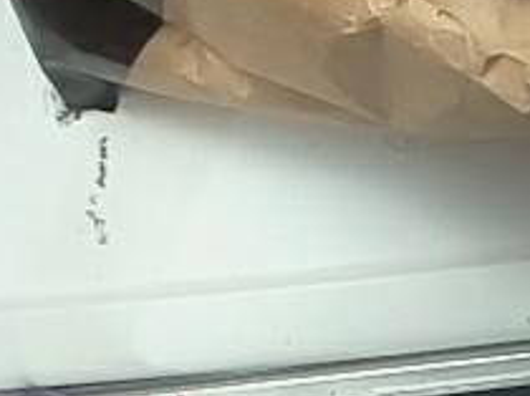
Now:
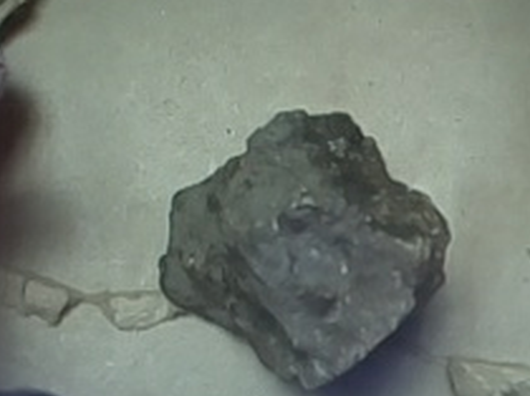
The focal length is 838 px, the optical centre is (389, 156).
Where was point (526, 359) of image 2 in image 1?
out of view
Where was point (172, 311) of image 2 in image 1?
out of view
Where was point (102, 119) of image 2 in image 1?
out of view
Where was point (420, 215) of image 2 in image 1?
out of view
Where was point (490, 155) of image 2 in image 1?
out of view
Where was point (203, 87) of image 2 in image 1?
out of view
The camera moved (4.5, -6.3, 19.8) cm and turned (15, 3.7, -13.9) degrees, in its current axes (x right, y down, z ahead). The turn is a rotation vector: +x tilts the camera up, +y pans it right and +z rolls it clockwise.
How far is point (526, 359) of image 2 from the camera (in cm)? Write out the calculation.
Same point in image 1: out of view, so can't triangulate
Depth by eye ≈ 11.7 cm
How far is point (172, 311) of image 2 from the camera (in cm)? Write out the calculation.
Same point in image 1: out of view, so can't triangulate
Depth by eye ≈ 11.4 cm
